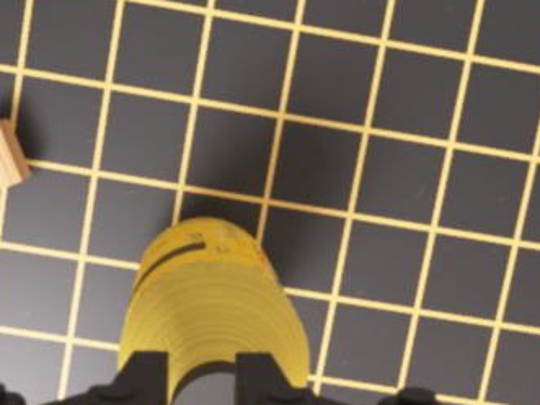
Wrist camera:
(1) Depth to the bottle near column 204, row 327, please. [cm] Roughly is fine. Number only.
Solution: 30
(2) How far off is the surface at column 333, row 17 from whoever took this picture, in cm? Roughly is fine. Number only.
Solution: 45
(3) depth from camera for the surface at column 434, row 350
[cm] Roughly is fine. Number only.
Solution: 48
